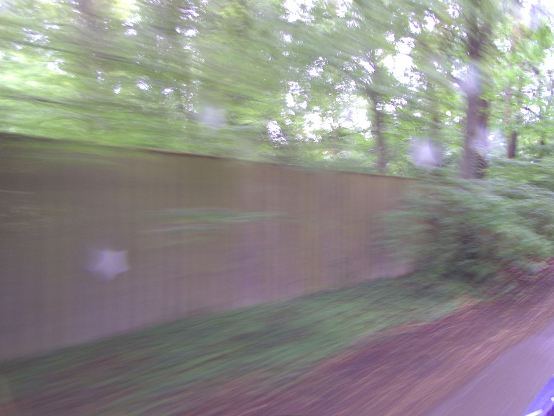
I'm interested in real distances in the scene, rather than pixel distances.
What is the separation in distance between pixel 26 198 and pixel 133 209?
0.94 m

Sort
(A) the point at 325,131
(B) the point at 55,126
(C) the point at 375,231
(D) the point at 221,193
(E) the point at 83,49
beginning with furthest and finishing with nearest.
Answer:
(A) the point at 325,131 > (C) the point at 375,231 > (D) the point at 221,193 > (B) the point at 55,126 > (E) the point at 83,49

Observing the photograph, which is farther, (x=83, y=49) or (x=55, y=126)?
(x=55, y=126)

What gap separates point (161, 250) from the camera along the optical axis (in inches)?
156

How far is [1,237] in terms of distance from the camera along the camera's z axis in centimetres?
315

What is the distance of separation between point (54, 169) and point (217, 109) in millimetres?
1647

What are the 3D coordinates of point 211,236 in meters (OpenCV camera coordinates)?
(-0.82, 0.35, 4.38)

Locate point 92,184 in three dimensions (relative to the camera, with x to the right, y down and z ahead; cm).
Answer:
(-185, -22, 352)

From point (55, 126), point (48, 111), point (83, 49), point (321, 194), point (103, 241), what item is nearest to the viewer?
point (83, 49)

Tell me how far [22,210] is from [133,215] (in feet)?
3.15

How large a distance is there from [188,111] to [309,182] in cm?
282

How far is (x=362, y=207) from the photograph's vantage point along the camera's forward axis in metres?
6.16

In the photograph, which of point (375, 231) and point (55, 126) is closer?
point (55, 126)

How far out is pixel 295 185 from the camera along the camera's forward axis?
5.21 meters

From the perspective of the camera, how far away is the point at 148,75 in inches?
81.9

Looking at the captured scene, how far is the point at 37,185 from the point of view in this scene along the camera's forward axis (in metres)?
3.25

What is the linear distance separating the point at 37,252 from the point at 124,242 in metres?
0.75

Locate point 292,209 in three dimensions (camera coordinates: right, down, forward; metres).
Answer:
(0.24, 0.02, 5.16)

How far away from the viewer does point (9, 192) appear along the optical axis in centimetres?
312

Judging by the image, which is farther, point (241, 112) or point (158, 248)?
point (158, 248)

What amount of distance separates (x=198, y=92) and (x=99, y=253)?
2.15 m

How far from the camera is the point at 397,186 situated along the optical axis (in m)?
6.79

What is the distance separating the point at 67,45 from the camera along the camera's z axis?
5.57 feet
